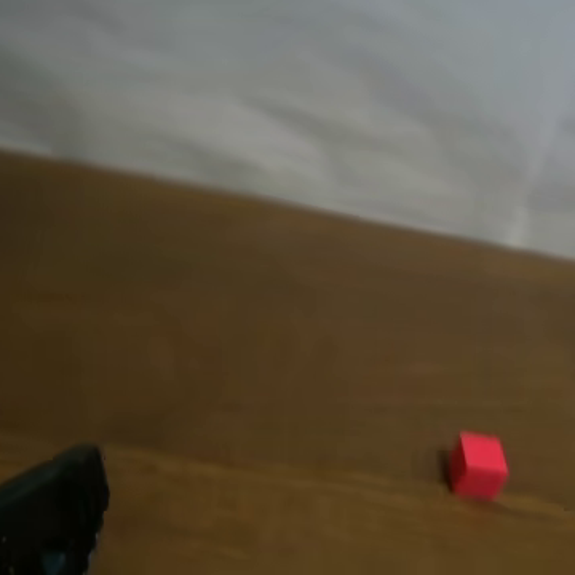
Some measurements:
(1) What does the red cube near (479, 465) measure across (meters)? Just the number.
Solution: 0.033
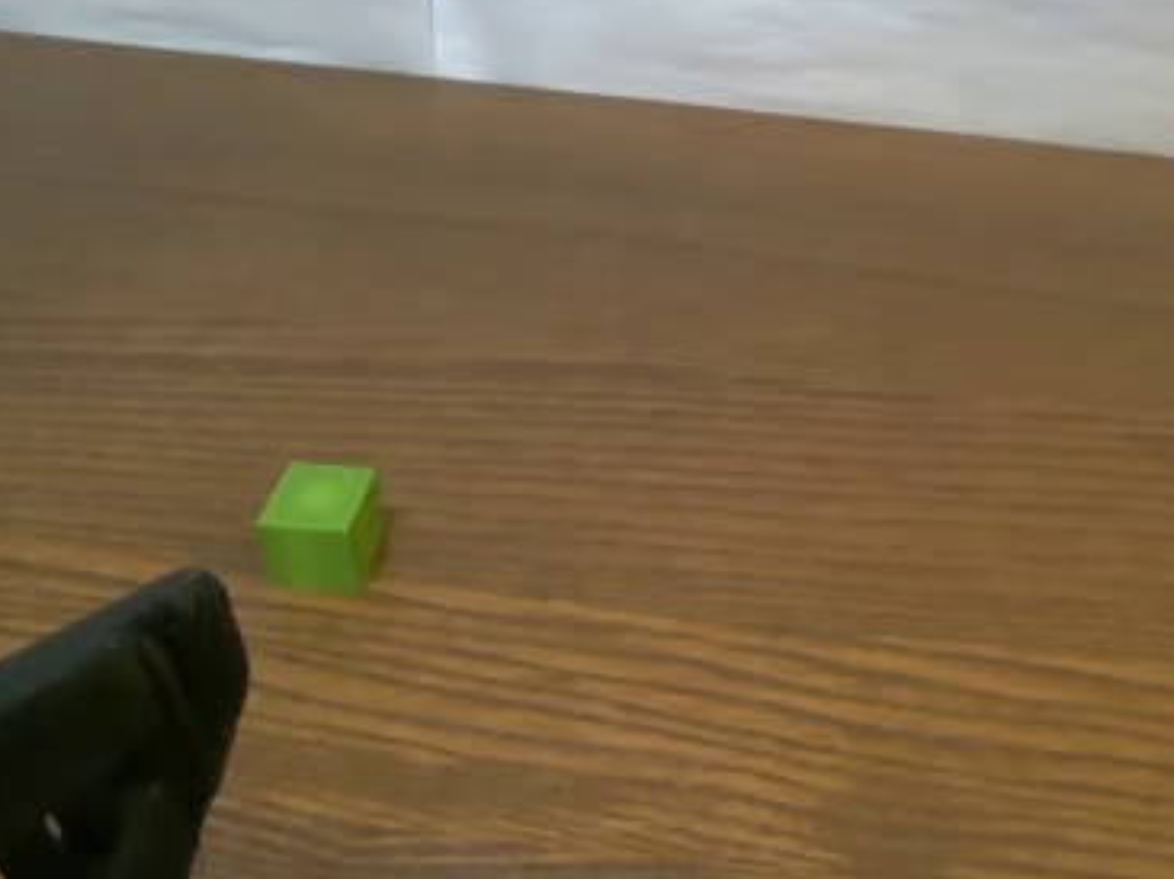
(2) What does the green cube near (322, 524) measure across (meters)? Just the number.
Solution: 0.035
